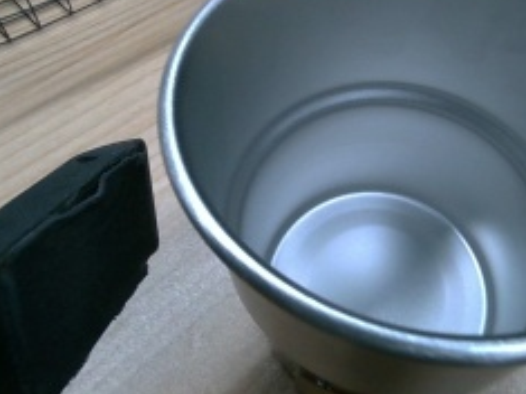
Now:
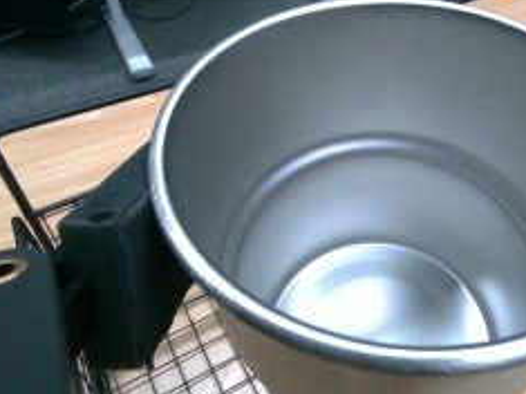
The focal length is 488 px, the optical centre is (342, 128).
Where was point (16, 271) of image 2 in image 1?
on the gripper
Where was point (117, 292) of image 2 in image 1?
on the gripper
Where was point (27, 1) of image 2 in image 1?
out of view
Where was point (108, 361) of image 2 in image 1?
on the gripper
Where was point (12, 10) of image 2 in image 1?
out of view
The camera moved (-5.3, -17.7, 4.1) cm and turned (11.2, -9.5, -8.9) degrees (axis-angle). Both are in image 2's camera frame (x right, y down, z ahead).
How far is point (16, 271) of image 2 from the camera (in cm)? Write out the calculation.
Same point in image 1: it moves with the camera, so can't triangulate
Depth by eye ≈ 6.0 cm
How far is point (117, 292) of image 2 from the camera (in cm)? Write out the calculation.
Same point in image 1: it moves with the camera, so can't triangulate
Depth by eye ≈ 6.6 cm
